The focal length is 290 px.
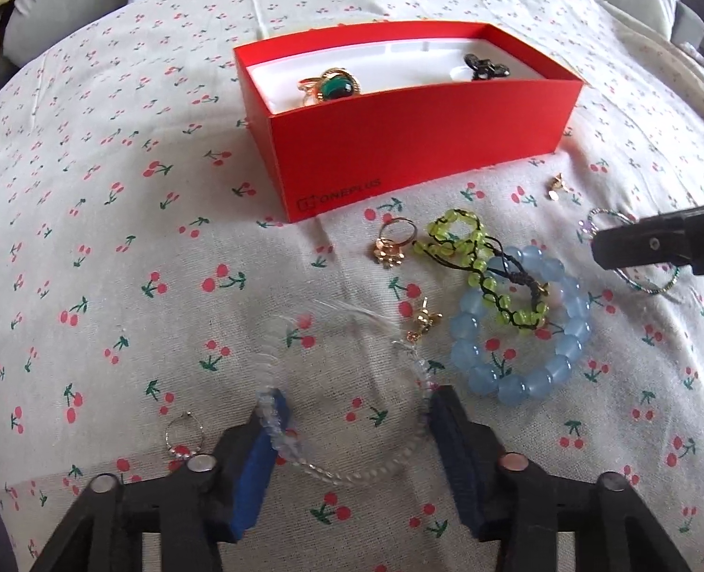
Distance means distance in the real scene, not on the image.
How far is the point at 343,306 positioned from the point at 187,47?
0.324m

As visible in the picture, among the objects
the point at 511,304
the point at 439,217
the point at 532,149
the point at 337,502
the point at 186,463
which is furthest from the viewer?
the point at 532,149

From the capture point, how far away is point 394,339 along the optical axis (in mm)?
128

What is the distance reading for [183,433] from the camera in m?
0.110

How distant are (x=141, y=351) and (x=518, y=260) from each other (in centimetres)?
16.9

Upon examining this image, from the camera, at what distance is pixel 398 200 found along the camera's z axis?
0.160 metres

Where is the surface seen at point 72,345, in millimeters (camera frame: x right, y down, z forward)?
(-132, 26, 122)

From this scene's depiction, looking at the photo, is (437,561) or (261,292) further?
(261,292)

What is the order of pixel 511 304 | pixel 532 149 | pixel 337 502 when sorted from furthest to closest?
1. pixel 532 149
2. pixel 511 304
3. pixel 337 502

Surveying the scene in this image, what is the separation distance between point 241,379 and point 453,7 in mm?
469

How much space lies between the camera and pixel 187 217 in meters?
0.153

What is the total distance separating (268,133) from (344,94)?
0.042m

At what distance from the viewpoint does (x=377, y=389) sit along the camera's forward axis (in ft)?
0.387

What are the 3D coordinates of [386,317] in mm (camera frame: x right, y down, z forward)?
(13, 12, 133)

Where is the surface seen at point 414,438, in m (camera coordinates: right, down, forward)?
(0.021, 0.051, 0.108)

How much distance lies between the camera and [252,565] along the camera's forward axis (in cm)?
8.4

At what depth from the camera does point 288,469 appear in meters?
0.103

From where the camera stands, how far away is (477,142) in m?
0.158

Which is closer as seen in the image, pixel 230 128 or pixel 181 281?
pixel 181 281

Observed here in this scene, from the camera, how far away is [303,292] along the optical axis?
0.448ft

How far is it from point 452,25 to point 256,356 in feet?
0.772

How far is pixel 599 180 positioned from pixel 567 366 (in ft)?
0.450

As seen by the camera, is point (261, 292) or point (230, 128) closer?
point (261, 292)
